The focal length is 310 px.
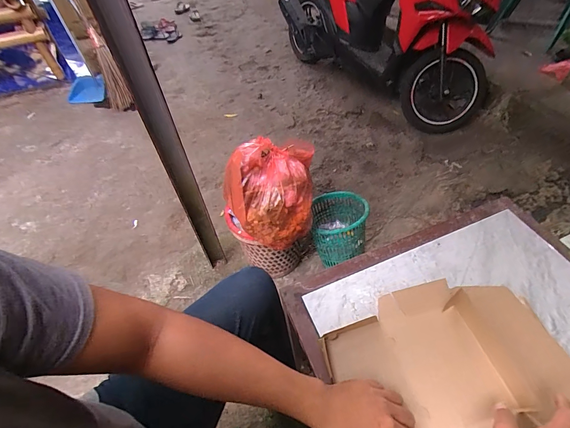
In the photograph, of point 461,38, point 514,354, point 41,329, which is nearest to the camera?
point 41,329

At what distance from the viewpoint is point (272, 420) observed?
100.1 cm

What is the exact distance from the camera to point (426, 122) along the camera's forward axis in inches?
78.48

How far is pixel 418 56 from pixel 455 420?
76.19 inches

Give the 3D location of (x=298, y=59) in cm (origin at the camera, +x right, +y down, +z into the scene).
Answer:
(10.5, -123.9, 249.5)

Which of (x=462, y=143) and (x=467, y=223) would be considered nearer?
(x=467, y=223)

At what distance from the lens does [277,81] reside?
246.0 centimetres

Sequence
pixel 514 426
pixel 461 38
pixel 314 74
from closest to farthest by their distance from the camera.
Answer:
pixel 514 426 → pixel 461 38 → pixel 314 74

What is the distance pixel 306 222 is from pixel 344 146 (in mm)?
1017

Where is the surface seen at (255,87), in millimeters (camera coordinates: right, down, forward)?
(-225, -976, 2399)

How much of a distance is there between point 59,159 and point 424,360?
7.662 ft

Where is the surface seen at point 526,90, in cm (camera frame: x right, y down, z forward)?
(141.7, -72.5, 181.9)

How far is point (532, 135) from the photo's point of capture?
1.70 metres

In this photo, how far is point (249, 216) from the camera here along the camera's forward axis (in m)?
1.01

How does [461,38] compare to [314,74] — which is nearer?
[461,38]

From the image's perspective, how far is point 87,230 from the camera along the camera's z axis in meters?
1.65

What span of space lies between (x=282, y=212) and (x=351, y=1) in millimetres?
1896

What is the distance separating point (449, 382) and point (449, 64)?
6.581 ft

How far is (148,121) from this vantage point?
1.00 m

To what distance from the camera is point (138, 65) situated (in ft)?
2.60

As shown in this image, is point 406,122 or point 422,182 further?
point 406,122

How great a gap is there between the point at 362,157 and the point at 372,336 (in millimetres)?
1457

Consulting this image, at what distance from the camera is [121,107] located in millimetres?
2247
